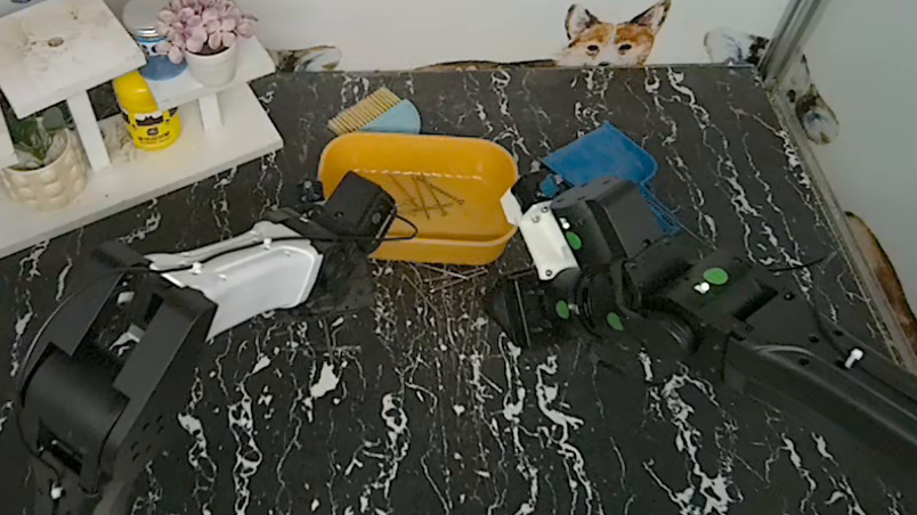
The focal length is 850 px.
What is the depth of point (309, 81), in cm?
123.3
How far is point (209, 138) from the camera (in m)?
1.152
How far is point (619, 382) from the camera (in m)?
0.941
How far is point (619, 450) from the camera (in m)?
0.891
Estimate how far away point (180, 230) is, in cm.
107.2
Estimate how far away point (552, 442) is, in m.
0.896
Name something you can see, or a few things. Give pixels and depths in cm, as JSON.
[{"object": "white tiered display shelf", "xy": [94, 130], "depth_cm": 105.8}, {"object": "small green plant woven pot", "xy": [48, 168], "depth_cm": 102.8}, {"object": "pink flowers in white pot", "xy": [200, 29], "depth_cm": 93.1}, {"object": "yellow bottle with blue cap", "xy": [153, 128], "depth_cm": 109.6}]
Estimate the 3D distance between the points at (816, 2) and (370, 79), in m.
0.617
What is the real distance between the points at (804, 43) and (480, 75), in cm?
46.0
